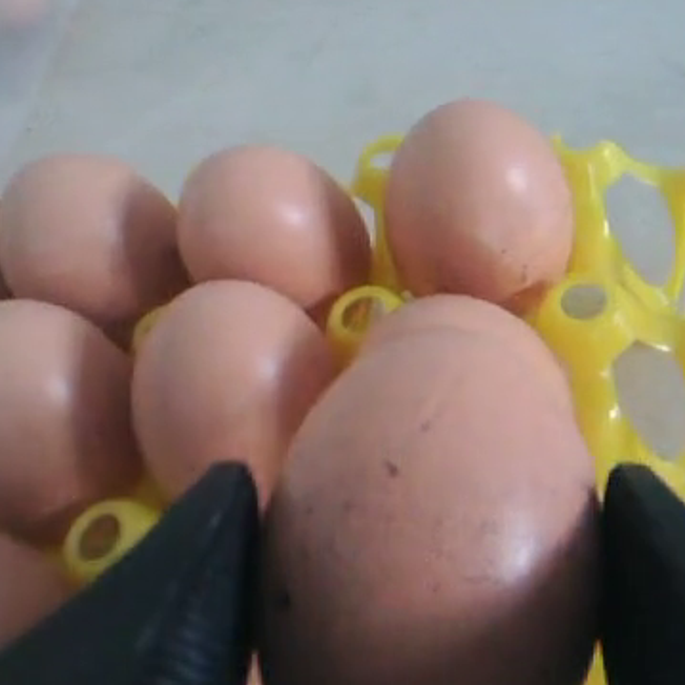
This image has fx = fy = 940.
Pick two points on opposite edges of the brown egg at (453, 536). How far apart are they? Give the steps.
Real span ≈ 3.8 cm
Opposite edges: (264, 536), (598, 536)
Span in pixels = 598 - 264 = 334 px
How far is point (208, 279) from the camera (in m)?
0.199
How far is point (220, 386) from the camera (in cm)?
17.5
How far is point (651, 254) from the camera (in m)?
0.256
